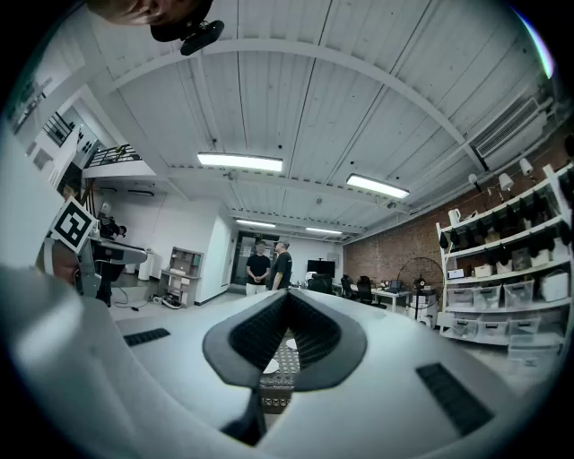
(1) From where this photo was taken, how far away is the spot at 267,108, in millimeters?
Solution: 1310 millimeters.
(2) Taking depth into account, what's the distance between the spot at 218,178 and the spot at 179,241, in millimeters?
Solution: 2184 millimeters.
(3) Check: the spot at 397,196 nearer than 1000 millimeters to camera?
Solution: No.
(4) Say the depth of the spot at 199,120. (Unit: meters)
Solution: 1.405 meters.
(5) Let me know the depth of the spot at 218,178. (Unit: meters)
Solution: 2.375 meters.
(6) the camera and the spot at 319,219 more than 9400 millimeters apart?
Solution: No.
